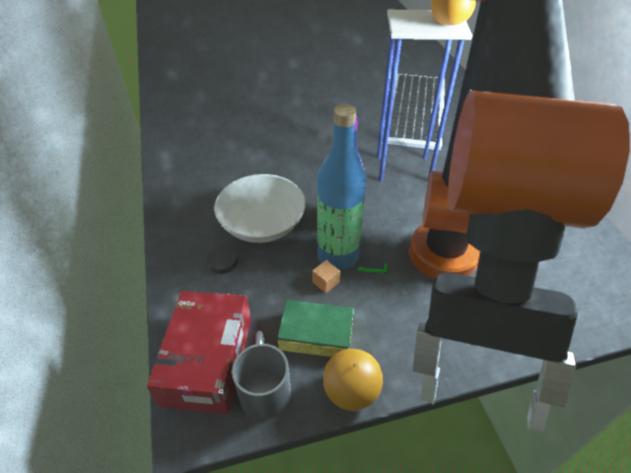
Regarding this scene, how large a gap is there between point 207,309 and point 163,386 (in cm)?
12.6

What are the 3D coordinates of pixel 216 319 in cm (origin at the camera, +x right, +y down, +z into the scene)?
(-14.5, 12.2, 69.4)

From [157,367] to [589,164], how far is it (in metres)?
0.562

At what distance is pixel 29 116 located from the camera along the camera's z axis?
915 mm

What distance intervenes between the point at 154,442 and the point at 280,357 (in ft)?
0.670

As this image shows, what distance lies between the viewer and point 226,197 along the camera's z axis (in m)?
0.909

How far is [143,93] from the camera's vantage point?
124.1 centimetres

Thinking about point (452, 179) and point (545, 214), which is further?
point (452, 179)

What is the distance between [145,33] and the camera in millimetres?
1473

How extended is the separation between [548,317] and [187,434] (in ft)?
1.631

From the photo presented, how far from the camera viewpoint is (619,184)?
1.035 feet

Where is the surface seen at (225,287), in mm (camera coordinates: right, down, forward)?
(-155, 87, 818)

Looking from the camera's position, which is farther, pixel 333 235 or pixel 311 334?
pixel 333 235

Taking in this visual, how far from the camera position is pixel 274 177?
3.054 ft

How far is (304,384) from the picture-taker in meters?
0.698

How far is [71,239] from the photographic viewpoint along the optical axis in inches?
39.98

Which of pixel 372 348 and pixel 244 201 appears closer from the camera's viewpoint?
pixel 372 348
